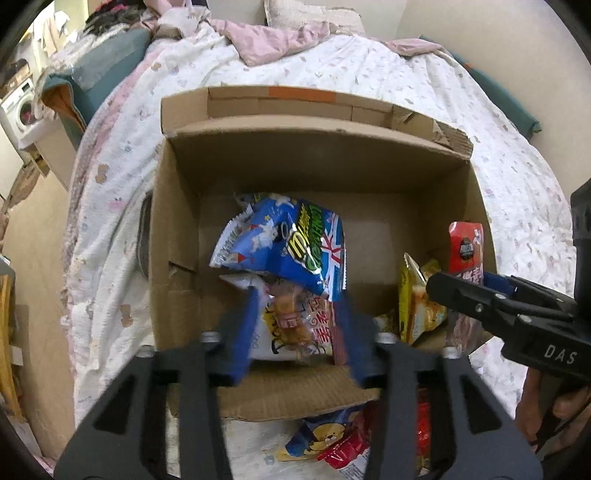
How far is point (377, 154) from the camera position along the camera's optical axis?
17.6cm

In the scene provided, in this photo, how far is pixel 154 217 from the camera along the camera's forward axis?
0.11m

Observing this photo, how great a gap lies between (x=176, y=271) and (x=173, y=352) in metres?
0.09

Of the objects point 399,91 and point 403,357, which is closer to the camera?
point 403,357

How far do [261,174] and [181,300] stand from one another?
12.4cm

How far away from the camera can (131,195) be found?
241 millimetres

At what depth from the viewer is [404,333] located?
0.18m

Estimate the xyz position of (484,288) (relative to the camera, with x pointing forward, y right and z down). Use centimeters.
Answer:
(9.0, 10.2, 2.8)

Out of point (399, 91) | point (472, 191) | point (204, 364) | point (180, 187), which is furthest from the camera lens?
point (399, 91)

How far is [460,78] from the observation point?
0.62m

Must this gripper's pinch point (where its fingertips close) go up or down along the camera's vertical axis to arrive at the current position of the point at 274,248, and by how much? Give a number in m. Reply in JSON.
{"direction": "up", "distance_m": 0.027}

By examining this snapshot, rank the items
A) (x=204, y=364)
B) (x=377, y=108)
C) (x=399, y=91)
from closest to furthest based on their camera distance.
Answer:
(x=204, y=364) < (x=377, y=108) < (x=399, y=91)

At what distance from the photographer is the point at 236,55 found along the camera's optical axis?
18.83 inches

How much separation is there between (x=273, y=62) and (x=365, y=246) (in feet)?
1.88

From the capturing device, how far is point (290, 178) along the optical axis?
20.7cm

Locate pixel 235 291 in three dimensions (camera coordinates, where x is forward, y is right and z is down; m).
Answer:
(0.204, -0.058, 0.051)

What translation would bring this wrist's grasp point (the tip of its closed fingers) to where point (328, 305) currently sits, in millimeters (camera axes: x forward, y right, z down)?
(53, 26, 23)

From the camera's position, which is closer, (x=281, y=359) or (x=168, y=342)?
(x=168, y=342)

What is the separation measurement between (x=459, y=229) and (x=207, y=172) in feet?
0.62

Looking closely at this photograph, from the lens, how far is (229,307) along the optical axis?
0.20m

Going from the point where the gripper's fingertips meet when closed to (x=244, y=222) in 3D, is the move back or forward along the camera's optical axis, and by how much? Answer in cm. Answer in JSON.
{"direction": "forward", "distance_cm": 4.2}

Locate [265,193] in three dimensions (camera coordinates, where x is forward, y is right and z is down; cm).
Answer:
(20.9, -3.0, -4.1)

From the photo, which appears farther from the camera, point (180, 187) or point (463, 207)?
point (463, 207)

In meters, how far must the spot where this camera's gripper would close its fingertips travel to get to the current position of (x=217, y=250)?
0.07

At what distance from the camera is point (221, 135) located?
13.6 cm

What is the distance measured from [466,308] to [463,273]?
28mm

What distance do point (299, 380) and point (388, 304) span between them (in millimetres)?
127
